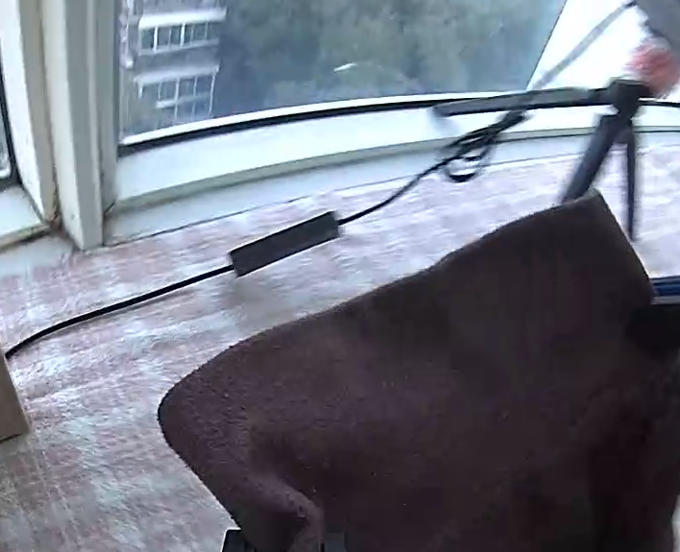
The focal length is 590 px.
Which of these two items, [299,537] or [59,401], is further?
[59,401]

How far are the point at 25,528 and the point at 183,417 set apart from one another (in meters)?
0.18

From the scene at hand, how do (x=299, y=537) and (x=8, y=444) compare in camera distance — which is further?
(x=8, y=444)

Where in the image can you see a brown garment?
(448, 416)

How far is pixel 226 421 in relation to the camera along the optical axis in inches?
5.20

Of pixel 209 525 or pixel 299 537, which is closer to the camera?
pixel 299 537

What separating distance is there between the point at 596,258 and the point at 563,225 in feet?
0.06

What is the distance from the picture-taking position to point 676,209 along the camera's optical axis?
0.58 metres

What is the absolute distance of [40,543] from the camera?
239 mm

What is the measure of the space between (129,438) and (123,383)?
3.5cm

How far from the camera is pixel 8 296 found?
0.33 meters

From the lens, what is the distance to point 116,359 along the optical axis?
324mm

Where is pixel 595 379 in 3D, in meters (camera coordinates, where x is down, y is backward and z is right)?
(0.031, -0.179, 0.084)

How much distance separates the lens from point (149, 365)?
0.33 meters

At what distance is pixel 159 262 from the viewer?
0.38 metres

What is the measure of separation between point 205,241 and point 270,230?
0.05 metres

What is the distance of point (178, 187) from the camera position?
424mm

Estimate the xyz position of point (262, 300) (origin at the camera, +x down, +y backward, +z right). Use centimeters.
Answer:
(1.6, -38.1, -5.0)
